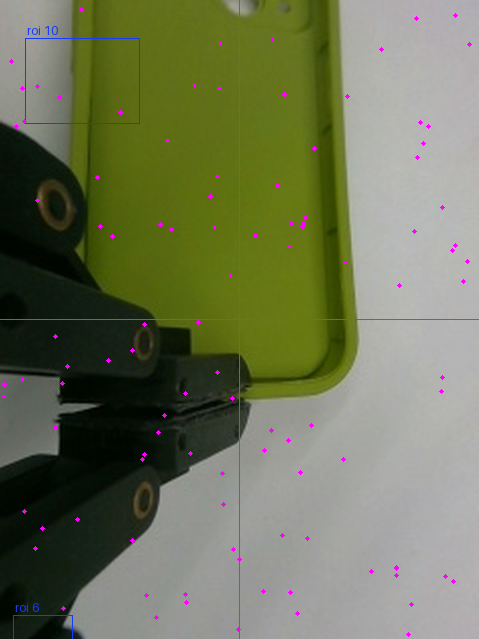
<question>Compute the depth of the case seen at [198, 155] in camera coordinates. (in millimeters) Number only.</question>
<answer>118</answer>
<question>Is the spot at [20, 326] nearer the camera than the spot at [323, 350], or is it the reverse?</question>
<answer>spot at [20, 326]</answer>
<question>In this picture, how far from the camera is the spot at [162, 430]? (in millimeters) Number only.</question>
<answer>70</answer>
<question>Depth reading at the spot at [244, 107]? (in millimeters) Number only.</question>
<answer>129</answer>
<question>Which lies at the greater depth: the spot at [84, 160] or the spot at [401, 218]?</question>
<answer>spot at [401, 218]</answer>
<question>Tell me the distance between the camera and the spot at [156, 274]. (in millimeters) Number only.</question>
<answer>103</answer>
